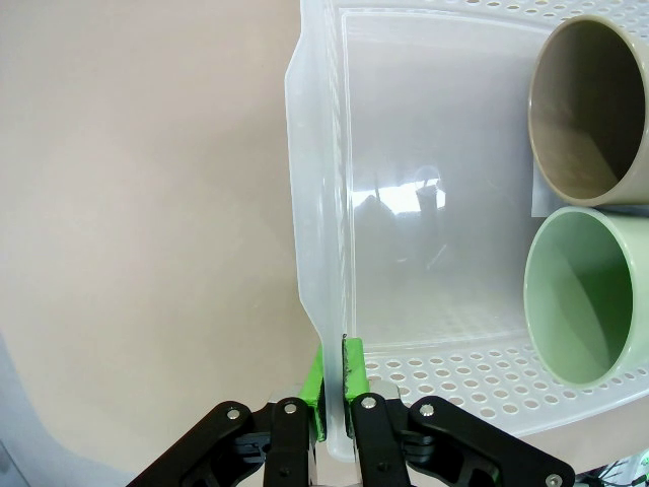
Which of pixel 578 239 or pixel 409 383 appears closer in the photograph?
pixel 578 239

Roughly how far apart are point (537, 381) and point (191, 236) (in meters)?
0.224

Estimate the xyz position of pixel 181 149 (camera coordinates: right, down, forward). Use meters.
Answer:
(-0.083, -0.062, 0.210)

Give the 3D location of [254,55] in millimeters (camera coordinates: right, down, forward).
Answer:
(-37, -117, 196)

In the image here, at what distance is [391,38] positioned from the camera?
189 millimetres

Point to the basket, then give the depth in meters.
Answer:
[326,254], 0.111 meters

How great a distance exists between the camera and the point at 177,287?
230 mm

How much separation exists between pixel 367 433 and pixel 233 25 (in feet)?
0.726

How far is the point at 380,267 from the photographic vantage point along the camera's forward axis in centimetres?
22.2

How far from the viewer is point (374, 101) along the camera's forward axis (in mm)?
199

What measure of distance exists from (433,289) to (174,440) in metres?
0.237

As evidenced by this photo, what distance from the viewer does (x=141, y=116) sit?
20.5 centimetres

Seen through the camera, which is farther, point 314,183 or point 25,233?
point 25,233

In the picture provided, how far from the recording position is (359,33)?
0.620ft

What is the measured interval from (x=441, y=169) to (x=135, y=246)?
0.658ft

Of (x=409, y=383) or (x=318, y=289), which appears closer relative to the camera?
(x=318, y=289)

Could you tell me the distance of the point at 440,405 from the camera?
9.4 cm

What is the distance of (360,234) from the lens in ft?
0.712
